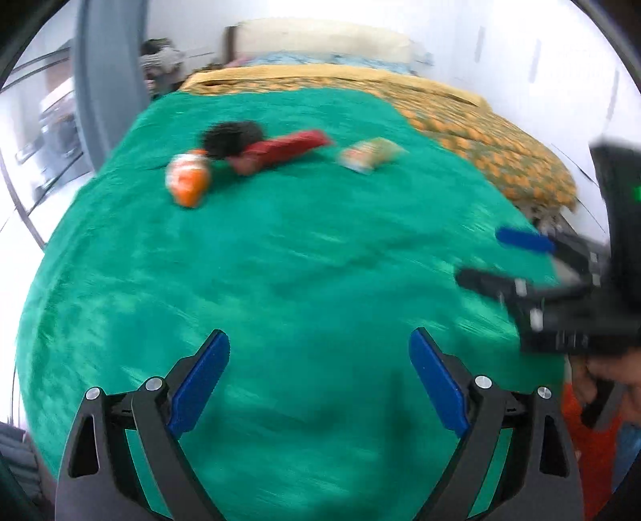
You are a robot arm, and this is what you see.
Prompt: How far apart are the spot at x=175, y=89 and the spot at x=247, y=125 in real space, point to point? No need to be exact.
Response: 89 inches

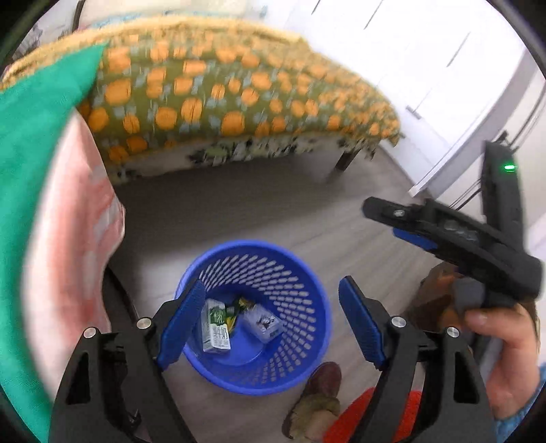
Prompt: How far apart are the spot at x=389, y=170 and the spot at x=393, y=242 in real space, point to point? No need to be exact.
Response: 30 inches

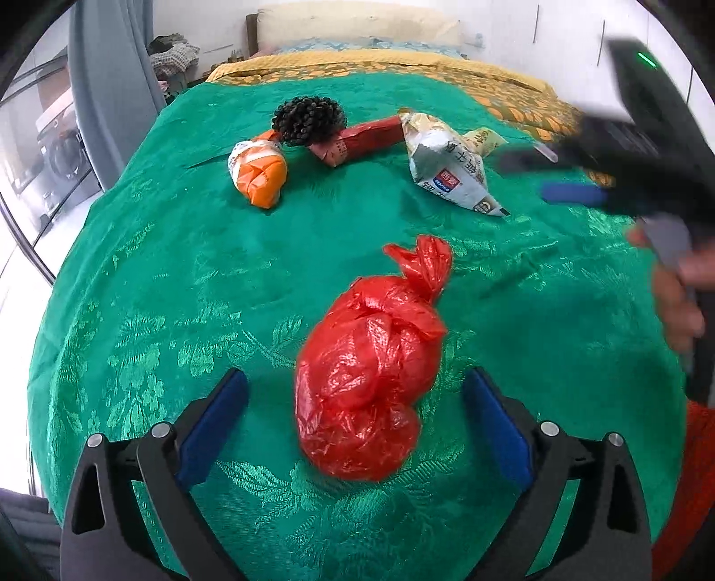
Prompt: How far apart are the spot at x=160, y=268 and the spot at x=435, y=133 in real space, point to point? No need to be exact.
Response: 8 inches

